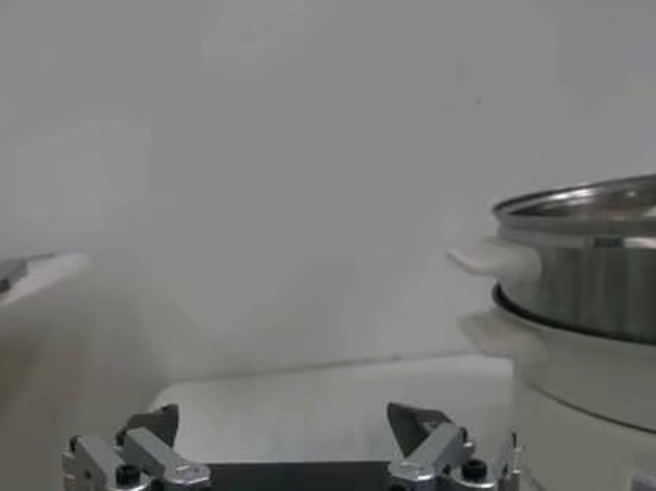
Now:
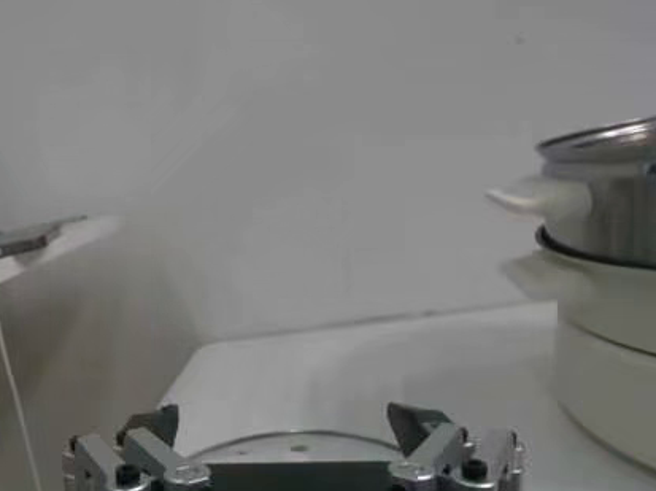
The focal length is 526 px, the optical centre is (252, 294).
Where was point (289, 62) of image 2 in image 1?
[261, 111]
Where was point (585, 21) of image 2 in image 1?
[539, 87]
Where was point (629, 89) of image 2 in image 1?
[580, 151]
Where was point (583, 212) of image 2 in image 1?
[534, 276]
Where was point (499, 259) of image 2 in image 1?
[456, 314]
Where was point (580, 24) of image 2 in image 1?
[535, 89]
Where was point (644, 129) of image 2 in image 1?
[591, 194]
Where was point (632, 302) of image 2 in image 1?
[581, 366]
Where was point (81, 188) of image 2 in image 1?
[50, 223]
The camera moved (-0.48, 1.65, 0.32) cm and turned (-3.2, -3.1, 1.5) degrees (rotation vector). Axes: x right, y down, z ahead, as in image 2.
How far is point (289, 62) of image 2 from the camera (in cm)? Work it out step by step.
In image 1: (261, 111)
Lens distortion: small
Corrected for the turn = (261, 111) rotated by (3.2, 3.1, -1.5) degrees = (285, 76)
Disparity in y = 76 - 62 = 14 px
Pixels from centre = 76 - 294 = -218 px
Depth = (focal length · move down - pixels from centre · move ahead) / disparity = (526 · 1.65 - (-218) · 0.32) / 14 = (867.9 - (-69.76)) / 14 = 937.66 / 14 = 67.0 cm
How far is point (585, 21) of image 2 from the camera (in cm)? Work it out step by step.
In image 1: (539, 87)
Lens distortion: small
Corrected for the turn = (539, 87) rotated by (3.2, 3.1, -1.5) degrees = (579, 37)
Disparity in y = 37 - 21 = 16 px
Pixels from centre = 37 - 294 = -257 px
Depth = (focal length · move down - pixels from centre · move ahead) / disparity = (526 · 1.65 - (-257) · 0.32) / 16 = (867.9 - (-82.24)) / 16 = 950.14 / 16 = 59.4 cm
